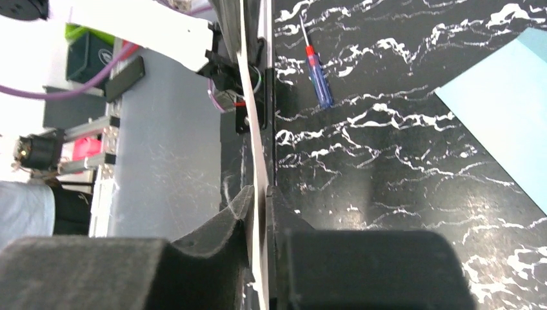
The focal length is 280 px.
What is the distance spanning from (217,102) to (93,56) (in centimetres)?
196.0

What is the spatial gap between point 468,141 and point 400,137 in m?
0.083

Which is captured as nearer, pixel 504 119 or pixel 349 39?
pixel 504 119

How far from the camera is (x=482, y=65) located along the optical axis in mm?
370

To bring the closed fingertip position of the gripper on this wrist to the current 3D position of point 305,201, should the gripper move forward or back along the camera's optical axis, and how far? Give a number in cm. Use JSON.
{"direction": "forward", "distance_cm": 31.2}

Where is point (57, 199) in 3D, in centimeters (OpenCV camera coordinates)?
(-72.6, 14.0, 92.6)

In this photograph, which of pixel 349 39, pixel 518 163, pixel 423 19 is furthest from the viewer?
pixel 349 39

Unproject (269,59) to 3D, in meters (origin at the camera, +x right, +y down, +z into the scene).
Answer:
(-0.008, -0.196, 0.554)

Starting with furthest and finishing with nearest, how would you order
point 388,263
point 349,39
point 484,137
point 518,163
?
1. point 349,39
2. point 484,137
3. point 518,163
4. point 388,263

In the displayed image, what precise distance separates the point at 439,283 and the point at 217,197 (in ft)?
1.795

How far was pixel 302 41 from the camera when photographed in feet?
1.723

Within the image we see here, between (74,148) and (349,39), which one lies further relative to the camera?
(74,148)

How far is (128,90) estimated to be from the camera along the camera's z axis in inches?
31.61

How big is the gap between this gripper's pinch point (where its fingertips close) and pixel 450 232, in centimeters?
32.0

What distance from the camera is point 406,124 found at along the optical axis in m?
0.405

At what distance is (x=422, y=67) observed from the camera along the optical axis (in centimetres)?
40.8

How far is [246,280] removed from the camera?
0.487 meters

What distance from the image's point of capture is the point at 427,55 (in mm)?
408

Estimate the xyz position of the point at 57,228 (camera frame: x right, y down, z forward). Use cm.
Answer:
(-69.7, 22.9, 89.1)

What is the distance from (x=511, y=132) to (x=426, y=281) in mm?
418

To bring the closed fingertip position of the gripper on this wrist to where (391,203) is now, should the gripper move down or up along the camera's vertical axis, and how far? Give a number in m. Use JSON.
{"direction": "down", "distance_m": 0.047}

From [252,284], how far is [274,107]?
32.0cm

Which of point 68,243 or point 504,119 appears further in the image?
point 504,119

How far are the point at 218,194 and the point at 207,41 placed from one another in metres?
0.282

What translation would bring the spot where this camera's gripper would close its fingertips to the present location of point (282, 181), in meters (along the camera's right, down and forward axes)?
(0.022, 0.023, 0.342)

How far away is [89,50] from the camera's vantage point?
201.4cm

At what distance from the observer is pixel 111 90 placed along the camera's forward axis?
0.832 meters
